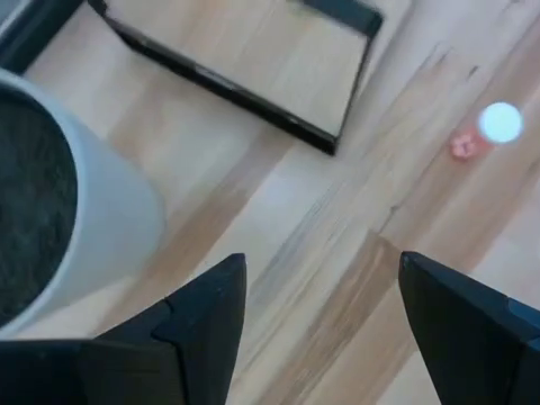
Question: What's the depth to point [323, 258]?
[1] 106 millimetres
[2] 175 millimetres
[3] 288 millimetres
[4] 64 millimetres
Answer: 3

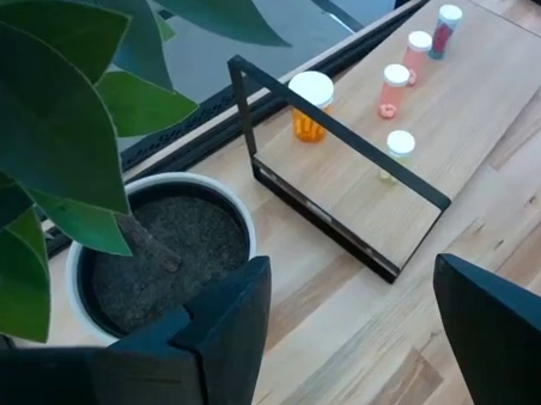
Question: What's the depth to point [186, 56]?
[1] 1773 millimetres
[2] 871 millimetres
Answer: 1

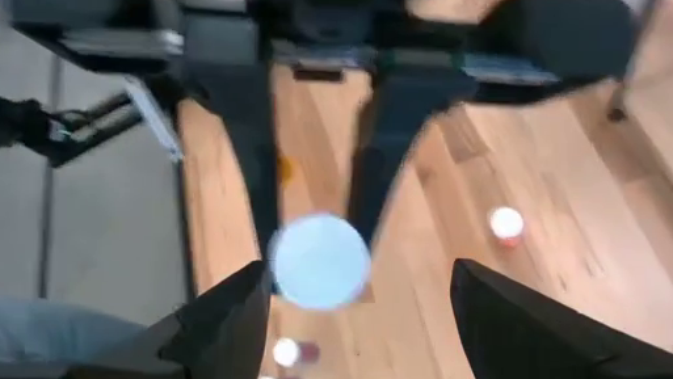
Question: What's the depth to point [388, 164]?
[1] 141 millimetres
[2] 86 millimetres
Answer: 1

